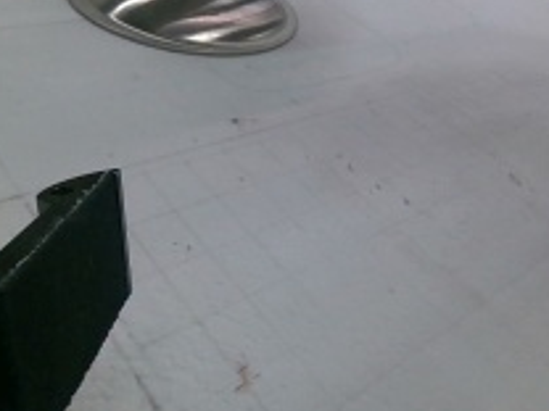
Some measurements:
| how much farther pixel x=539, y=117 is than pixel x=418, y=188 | 88 millimetres |
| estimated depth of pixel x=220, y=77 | 308 millimetres |
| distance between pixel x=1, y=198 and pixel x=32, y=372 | 156 millimetres |
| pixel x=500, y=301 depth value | 225 millimetres |
